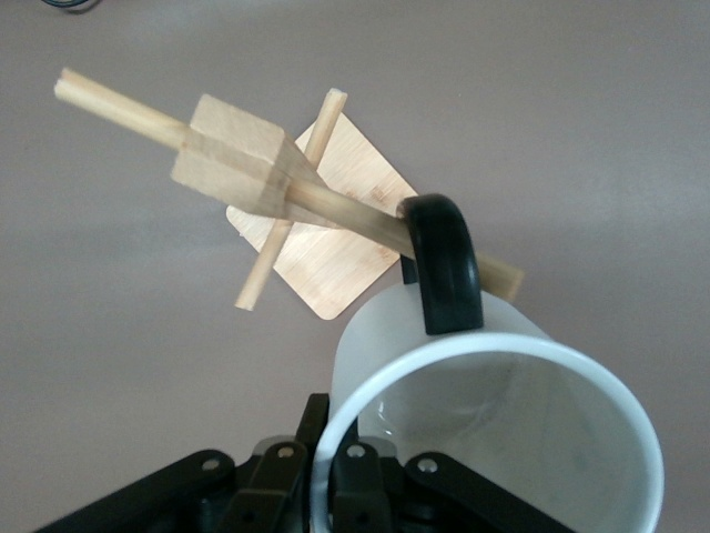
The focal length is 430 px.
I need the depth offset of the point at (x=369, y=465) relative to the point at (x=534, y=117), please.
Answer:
-0.330 m
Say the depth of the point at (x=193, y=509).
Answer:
0.103 m
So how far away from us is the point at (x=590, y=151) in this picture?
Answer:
0.443 m
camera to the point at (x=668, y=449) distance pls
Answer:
0.465 m
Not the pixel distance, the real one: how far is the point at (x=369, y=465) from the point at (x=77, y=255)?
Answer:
0.472 m
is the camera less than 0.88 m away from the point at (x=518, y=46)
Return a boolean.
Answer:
True
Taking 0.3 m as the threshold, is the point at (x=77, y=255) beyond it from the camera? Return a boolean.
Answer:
True
